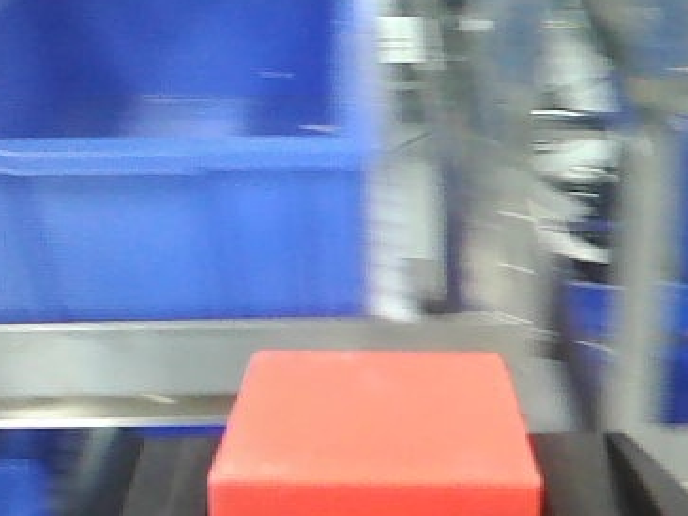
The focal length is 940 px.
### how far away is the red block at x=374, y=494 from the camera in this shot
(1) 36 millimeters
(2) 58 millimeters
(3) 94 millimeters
3

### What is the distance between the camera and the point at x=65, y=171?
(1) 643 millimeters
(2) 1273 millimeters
1

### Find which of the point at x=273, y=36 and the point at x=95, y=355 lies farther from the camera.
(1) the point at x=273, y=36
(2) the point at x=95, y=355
1

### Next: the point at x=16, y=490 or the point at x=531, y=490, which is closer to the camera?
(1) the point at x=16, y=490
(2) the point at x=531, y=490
2

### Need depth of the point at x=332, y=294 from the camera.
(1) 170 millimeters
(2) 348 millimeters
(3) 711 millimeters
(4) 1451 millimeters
3

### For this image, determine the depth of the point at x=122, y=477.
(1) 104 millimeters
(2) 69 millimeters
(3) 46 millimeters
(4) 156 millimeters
1

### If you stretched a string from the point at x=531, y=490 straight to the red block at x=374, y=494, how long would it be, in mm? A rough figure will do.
16 millimeters.

